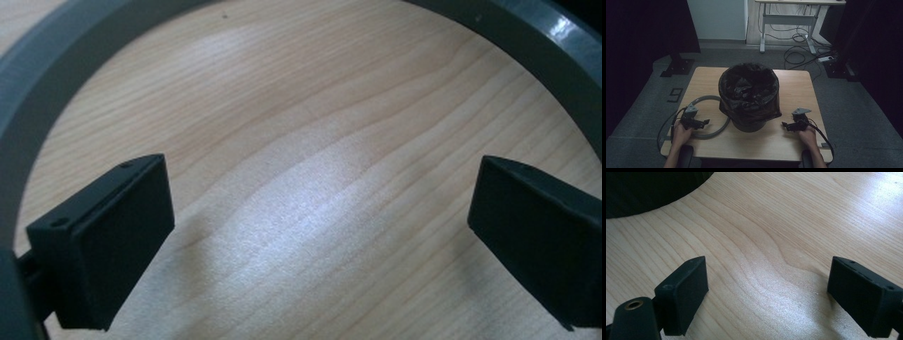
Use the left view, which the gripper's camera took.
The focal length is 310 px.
Q: Tell me if point (549, 27) is beyond 4 inches from the camera.
A: Yes
Q: Tell me the distance from the viewpoint to point (215, 122).
A: 5.1 inches
Q: How far does point (558, 79) lie from the point of view of this shot?
A: 5.4 inches
